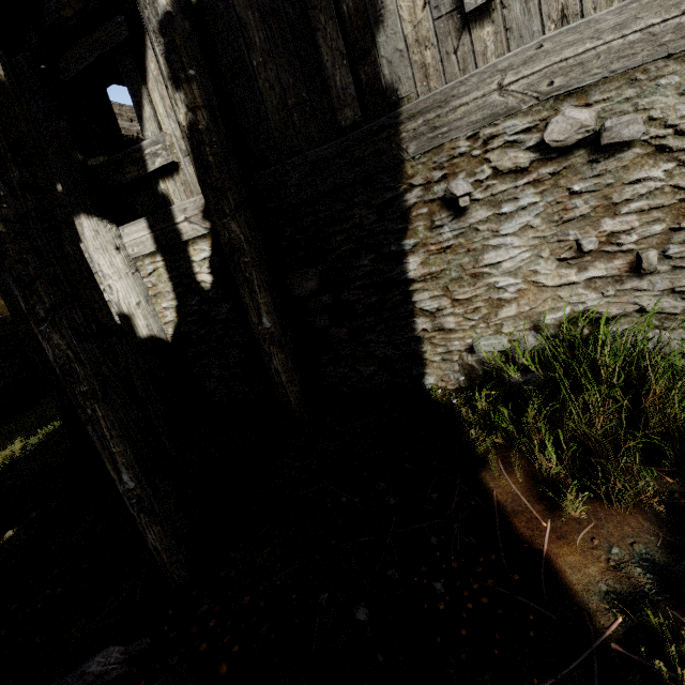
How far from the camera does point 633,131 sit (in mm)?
2553

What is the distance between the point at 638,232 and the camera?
282 centimetres

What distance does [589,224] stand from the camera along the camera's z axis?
292cm

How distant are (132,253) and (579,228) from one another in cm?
514

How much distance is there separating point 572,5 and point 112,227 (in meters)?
5.16

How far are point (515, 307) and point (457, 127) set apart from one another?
1.71 meters

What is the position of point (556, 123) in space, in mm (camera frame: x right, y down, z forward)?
(1677, -1719, 2689)

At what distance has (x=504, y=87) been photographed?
276cm

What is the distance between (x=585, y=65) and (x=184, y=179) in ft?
13.1

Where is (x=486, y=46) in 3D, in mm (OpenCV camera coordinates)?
(1147, -2358, 2729)

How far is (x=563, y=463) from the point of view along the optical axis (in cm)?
255

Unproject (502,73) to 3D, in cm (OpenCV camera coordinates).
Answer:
(127, -214, 272)

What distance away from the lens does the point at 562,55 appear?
8.45 ft

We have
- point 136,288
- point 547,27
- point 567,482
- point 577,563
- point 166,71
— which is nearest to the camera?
point 577,563

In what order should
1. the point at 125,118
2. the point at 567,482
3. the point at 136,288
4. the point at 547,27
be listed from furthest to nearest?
the point at 125,118, the point at 136,288, the point at 547,27, the point at 567,482

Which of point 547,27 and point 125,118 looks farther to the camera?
point 125,118

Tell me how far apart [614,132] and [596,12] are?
0.84 metres

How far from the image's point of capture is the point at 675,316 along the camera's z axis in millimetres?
2910

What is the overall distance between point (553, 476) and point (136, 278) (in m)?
5.17

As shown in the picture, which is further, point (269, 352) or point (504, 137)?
point (269, 352)

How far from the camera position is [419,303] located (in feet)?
12.0

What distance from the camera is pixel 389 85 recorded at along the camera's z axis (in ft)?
9.85

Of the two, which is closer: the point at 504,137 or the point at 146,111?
the point at 504,137
